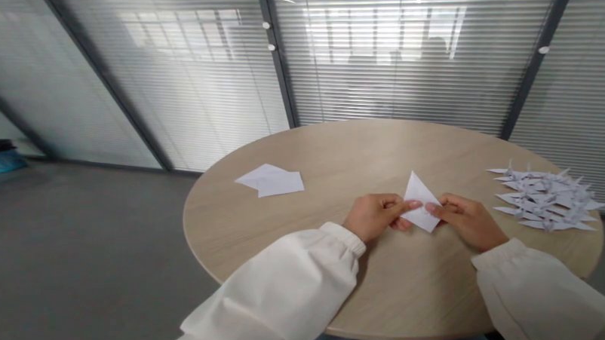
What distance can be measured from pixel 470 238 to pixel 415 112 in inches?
62.86

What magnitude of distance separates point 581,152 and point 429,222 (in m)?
1.194

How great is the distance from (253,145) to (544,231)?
28.02 inches

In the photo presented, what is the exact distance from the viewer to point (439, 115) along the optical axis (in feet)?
4.891

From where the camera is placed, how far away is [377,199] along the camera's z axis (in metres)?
0.328

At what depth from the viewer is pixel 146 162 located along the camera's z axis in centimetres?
236.0

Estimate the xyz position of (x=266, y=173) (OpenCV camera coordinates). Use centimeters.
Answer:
(-7.6, 1.0, 59.1)

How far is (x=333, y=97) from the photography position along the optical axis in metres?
1.907

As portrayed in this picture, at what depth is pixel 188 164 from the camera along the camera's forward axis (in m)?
2.234

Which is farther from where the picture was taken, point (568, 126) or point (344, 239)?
point (568, 126)

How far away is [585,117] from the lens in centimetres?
71.2

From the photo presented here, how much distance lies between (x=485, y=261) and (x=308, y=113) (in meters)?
1.229

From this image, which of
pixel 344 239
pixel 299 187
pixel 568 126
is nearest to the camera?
pixel 344 239

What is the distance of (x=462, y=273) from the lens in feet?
0.919

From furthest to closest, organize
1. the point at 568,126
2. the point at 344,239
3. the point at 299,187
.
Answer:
the point at 568,126, the point at 299,187, the point at 344,239

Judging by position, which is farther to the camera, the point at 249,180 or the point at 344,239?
the point at 249,180

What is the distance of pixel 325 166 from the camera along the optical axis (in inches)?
24.11

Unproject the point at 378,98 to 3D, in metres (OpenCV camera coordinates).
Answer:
(0.587, -0.763, 1.819)

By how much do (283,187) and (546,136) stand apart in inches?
46.39

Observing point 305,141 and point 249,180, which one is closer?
point 249,180

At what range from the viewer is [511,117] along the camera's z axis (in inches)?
34.34

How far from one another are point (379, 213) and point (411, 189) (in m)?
0.067

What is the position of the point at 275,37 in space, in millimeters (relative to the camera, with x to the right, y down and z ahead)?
(-119, -775, 1087)
